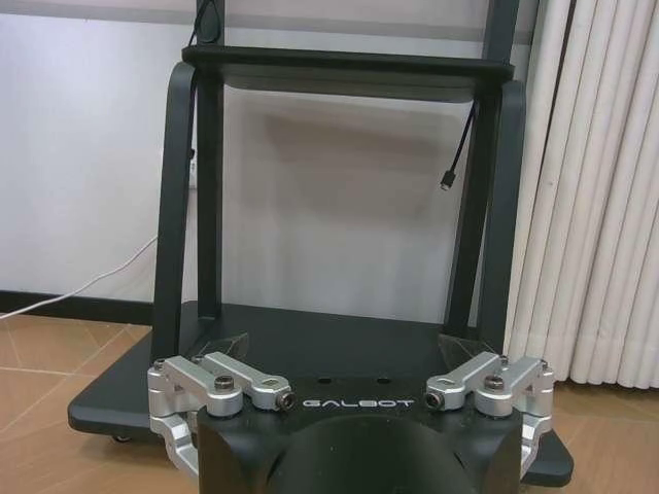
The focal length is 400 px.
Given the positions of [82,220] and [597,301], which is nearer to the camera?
[597,301]

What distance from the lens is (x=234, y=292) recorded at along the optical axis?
968 millimetres

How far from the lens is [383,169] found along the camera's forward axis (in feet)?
2.90

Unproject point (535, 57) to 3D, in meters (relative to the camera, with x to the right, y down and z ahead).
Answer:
(0.382, -0.352, 0.725)

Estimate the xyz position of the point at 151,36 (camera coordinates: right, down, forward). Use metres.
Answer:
(-0.363, -0.448, 0.834)

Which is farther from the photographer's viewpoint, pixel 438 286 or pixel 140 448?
pixel 438 286

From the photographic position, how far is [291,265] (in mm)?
945

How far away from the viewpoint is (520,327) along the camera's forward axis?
2.631 feet

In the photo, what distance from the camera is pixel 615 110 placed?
70.3 centimetres

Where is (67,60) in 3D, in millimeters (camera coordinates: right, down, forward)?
(-552, -407, 851)

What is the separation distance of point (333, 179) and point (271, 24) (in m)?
0.34

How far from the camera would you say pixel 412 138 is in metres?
0.86

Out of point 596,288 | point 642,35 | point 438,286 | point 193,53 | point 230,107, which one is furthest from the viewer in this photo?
point 438,286

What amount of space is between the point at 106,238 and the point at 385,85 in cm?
72.1

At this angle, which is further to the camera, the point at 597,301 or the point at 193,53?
the point at 597,301

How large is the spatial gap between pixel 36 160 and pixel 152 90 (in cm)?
32.2

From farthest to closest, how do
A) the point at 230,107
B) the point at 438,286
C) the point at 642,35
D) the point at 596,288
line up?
the point at 438,286, the point at 230,107, the point at 596,288, the point at 642,35

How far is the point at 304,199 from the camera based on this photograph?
2.975 feet

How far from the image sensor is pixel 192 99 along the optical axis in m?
0.64

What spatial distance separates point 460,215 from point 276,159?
1.341ft

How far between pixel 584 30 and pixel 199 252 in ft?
2.65

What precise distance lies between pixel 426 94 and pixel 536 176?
259mm

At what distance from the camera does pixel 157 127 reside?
2.879 ft
